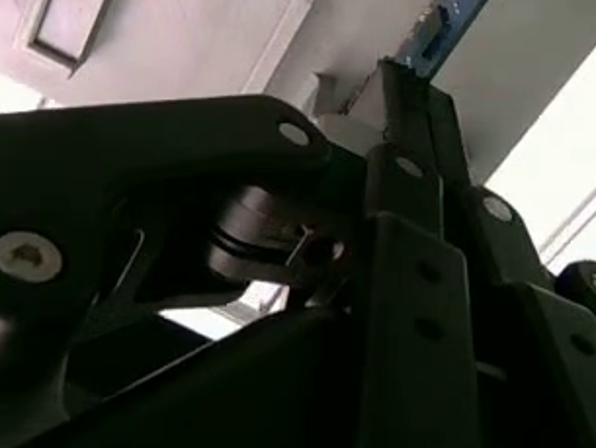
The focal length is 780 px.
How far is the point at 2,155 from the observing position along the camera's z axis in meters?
0.087

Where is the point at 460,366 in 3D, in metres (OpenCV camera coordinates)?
(0.018, 0.015, 0.084)

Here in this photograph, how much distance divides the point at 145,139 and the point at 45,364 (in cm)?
3.4

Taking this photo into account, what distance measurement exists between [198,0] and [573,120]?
11.2 cm

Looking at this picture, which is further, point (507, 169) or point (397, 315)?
point (507, 169)

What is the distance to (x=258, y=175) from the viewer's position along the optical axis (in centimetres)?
10.7

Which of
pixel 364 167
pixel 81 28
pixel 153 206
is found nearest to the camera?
pixel 153 206

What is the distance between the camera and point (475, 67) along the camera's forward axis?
21.0 centimetres

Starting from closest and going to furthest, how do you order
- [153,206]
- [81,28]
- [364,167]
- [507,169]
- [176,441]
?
[176,441], [153,206], [364,167], [81,28], [507,169]

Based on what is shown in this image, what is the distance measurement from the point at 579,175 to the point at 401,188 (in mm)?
134

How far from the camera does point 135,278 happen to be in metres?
0.106

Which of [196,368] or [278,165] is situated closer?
[196,368]

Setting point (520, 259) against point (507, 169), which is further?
point (507, 169)

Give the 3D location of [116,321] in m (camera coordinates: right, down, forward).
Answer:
(-0.022, 0.012, 0.099)

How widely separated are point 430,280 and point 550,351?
1.6 cm

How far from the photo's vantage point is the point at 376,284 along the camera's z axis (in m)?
0.089

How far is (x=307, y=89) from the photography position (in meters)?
0.218

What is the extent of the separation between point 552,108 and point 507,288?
0.418 ft

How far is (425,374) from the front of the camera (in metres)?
0.080

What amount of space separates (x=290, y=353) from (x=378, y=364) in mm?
11

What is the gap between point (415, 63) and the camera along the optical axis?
168 mm

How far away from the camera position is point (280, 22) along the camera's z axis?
0.644 ft

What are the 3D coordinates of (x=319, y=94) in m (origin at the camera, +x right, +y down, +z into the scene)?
(0.006, -0.035, 0.210)
